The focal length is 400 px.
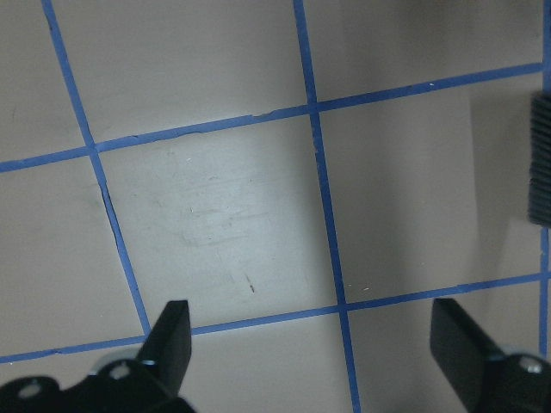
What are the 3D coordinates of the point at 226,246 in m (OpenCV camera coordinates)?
(-0.064, 0.047, 0.465)

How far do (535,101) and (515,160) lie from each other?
64mm

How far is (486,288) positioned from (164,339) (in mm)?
461

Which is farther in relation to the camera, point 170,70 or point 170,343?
point 170,70

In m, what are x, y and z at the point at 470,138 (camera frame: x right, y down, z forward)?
(0.201, -0.071, 0.430)

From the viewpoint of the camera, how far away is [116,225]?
0.457 meters

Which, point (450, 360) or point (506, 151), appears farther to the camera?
point (506, 151)

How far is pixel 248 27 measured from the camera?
0.399 m

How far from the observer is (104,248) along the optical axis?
465mm

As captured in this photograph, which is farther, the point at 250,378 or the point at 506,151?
the point at 250,378

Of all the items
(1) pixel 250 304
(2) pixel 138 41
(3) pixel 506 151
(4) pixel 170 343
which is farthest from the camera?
(1) pixel 250 304

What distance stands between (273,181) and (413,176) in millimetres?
154

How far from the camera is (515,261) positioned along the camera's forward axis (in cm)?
47.0

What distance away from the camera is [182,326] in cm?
13.3

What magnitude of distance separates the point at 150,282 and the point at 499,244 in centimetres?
41.1

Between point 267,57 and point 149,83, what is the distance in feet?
0.407

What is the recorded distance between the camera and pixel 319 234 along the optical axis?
1.512 feet

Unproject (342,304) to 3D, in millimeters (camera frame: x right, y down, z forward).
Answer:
(72, 119, 486)

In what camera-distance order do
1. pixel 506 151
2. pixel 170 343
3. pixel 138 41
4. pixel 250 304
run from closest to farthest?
1. pixel 170 343
2. pixel 138 41
3. pixel 506 151
4. pixel 250 304

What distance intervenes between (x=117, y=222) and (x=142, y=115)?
125mm

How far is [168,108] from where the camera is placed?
42.1 cm

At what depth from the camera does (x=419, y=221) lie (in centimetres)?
45.6

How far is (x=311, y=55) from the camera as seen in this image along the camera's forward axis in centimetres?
40.6
